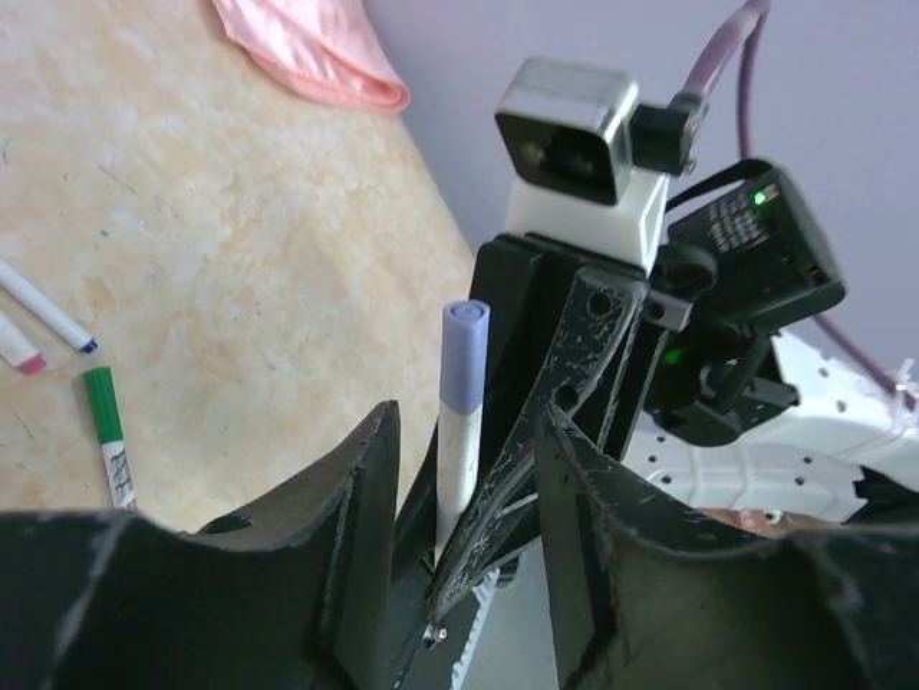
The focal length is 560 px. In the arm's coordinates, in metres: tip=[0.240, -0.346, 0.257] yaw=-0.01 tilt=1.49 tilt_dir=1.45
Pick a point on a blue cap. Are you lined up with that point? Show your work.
Blue cap: at (464, 348)
Where the gripper would land, going straight down: (455, 423)
Error right in the picture ≈ -0.012 m
Error up in the picture ≈ 0.013 m
Picture right, in the arm's axes = (cos(yaw), sin(yaw)) = (cos(-0.01), sin(-0.01)) = (1.000, -0.010)
Picture up, in the arm's axes = (-sin(yaw), cos(yaw)) = (0.010, 1.000)
Move = error right × picture right + error up × picture up = -0.012 × (1.000, -0.010) + 0.013 × (0.010, 1.000) = (-0.012, 0.013) m
Goal = tip + move = (0.240, -0.346) + (-0.012, 0.013) = (0.228, -0.333) m
Distance to move = √((-0.012)² + 0.013²) = 0.018 m
Lined up (within 0.02 m)? 0.018 < 0.02, so yes
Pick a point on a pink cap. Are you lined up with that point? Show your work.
Pink cap: at (33, 365)
Where the gripper would land, going straight down: (455, 423)
Error right in the picture ≈ -0.054 m
Error up in the picture ≈ 0.072 m
Picture right, in the arm's axes = (cos(yaw), sin(yaw)) = (cos(-0.01), sin(-0.01)) = (1.000, -0.010)
Picture up, in the arm's axes = (-sin(yaw), cos(yaw)) = (0.010, 1.000)
Move = error right × picture right + error up × picture up = -0.054 × (1.000, -0.010) + 0.072 × (0.010, 1.000) = (-0.053, 0.073) m
Goal = tip + move = (0.240, -0.346) + (-0.053, 0.073) = (0.187, -0.273) m
Distance to move = √((-0.053)² + 0.073²) = 0.090 m
Lined up (within 0.02 m)? 0.090 ≥ 0.02, so no
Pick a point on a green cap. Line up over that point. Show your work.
Green cap: at (101, 387)
Where the gripper would land, going straight down: (455, 423)
Error right in the picture ≈ -0.023 m
Error up in the picture ≈ 0.074 m
Picture right, in the arm's axes = (cos(yaw), sin(yaw)) = (cos(-0.01), sin(-0.01)) = (1.000, -0.010)
Picture up, in the arm's axes = (-sin(yaw), cos(yaw)) = (0.010, 1.000)
Move = error right × picture right + error up × picture up = -0.023 × (1.000, -0.010) + 0.074 × (0.010, 1.000) = (-0.022, 0.074) m
Goal = tip + move = (0.240, -0.346) + (-0.022, 0.074) = (0.218, -0.272) m
Distance to move = √((-0.022)² + 0.074²) = 0.077 m
Lined up before moving (within 0.02 m)? 0.077 ≥ 0.02, so no
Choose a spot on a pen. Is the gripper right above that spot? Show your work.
Pen: at (15, 283)
Where the gripper would land, going straight down: (455, 423)
Error right in the picture ≈ -0.076 m
Error up in the picture ≈ 0.109 m
Picture right, in the arm's axes = (cos(yaw), sin(yaw)) = (cos(-0.01), sin(-0.01)) = (1.000, -0.010)
Picture up, in the arm's axes = (-sin(yaw), cos(yaw)) = (0.010, 1.000)
Move = error right × picture right + error up × picture up = -0.076 × (1.000, -0.010) + 0.109 × (0.010, 1.000) = (-0.075, 0.110) m
Goal = tip + move = (0.240, -0.346) + (-0.075, 0.110) = (0.165, -0.236) m
Distance to move = √((-0.075)² + 0.110²) = 0.133 m
Lined up (within 0.02 m)? 0.133 ≥ 0.02, so no
